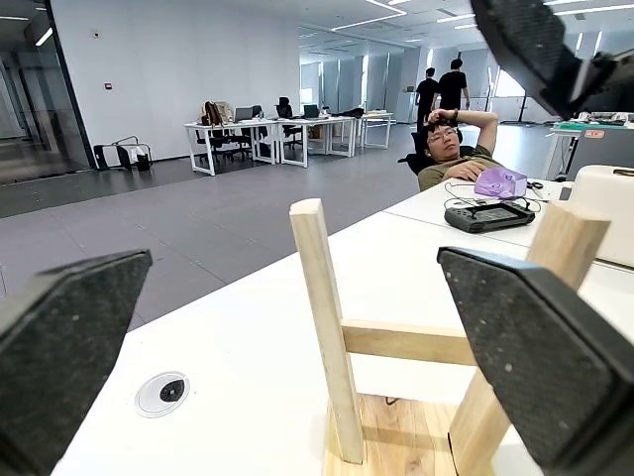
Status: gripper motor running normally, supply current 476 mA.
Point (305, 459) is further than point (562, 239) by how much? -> 4.5 inches
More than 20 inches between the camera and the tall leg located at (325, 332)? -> No
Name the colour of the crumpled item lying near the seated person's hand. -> It is purple.
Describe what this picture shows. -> Black gripper fingers surround a small wooden structure on a white table in a large open office, where a person leans back in a chair and two others stand in the background.
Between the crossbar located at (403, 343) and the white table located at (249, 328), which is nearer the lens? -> The crossbar
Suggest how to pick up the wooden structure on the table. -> Grip one of its upright wooden pieces firmly but gently and lift slowly so that it doesn't tip.
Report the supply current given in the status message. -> The supply current is 476 mA.
